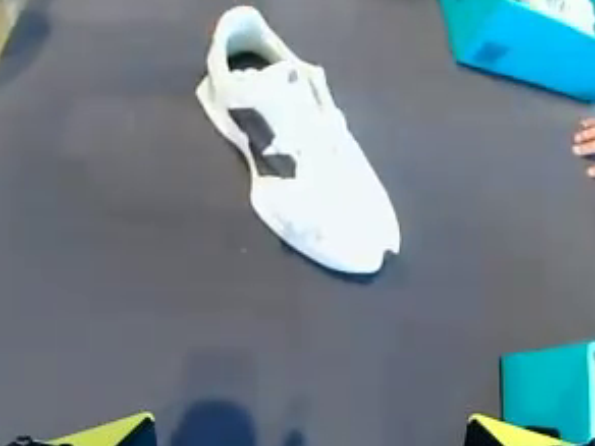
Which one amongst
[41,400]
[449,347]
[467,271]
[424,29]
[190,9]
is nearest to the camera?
[41,400]

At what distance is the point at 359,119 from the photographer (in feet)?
1.635

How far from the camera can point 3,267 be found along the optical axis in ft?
1.229

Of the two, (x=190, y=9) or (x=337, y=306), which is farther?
(x=190, y=9)

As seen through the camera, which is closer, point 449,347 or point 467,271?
point 449,347

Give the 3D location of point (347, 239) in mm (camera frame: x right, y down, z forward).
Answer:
(48, 15, 410)

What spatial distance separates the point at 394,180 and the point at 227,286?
220mm

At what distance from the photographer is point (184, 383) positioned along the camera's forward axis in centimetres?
37.0

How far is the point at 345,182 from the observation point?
405mm

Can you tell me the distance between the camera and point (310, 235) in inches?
16.12

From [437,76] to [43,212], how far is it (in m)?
0.517

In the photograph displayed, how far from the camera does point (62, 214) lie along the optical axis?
405 millimetres

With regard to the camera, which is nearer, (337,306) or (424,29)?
(337,306)

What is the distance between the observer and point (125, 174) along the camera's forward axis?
16.94 inches

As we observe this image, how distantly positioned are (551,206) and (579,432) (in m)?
0.320

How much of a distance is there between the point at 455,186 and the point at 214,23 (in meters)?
0.371

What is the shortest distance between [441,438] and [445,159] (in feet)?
1.062

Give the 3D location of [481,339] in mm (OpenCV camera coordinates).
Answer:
(204, 126, 430)

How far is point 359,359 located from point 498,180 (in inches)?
11.49

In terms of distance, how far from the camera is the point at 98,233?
15.94 inches

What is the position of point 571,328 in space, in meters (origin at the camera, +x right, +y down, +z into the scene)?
(0.349, 0.127, 0.453)

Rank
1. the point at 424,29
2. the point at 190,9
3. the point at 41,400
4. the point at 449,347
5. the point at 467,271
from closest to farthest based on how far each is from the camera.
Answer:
the point at 41,400
the point at 449,347
the point at 467,271
the point at 190,9
the point at 424,29

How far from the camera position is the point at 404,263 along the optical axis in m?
0.445
